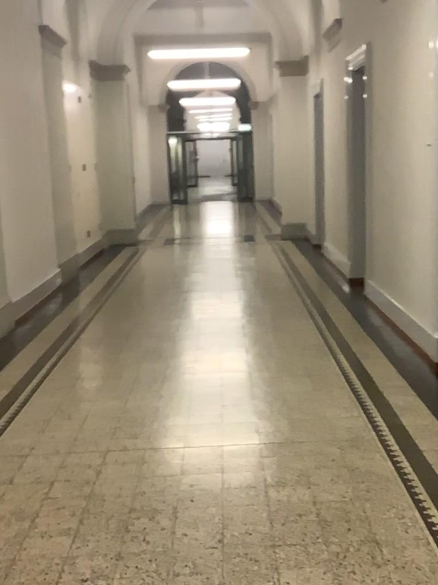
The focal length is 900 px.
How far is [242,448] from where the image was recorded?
459 cm

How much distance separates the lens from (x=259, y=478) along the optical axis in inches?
165

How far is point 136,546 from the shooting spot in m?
3.54

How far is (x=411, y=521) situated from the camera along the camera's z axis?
3.65 m

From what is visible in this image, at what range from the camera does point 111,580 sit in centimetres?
327

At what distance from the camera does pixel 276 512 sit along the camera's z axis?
3802mm

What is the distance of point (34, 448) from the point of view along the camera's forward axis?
470 centimetres
